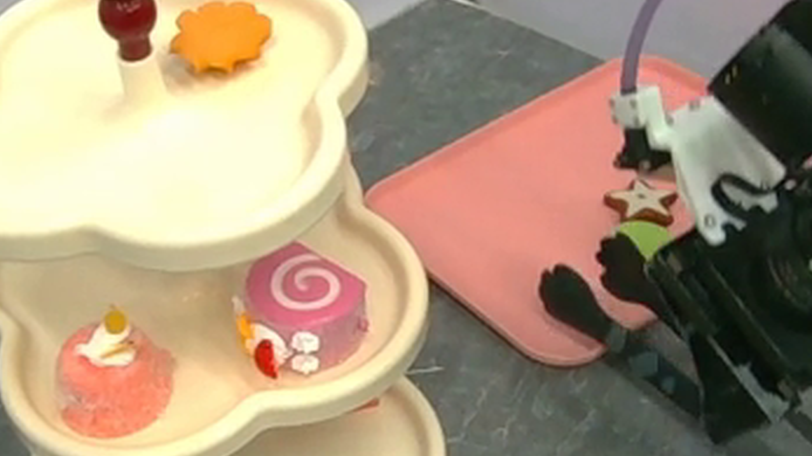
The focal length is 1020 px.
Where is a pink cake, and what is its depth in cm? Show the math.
Pixel: (303, 319)
Endpoints: (244, 309), (363, 309)
Size in the image = 363 - 244 = 119 px
Physical size ~ 5.5 cm
Depth = focal length * physical size / size in the image = 1020 * 5.5 / 119 = 47.1 cm
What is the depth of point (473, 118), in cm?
81.3
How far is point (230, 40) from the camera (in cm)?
44.4
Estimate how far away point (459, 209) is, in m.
0.732
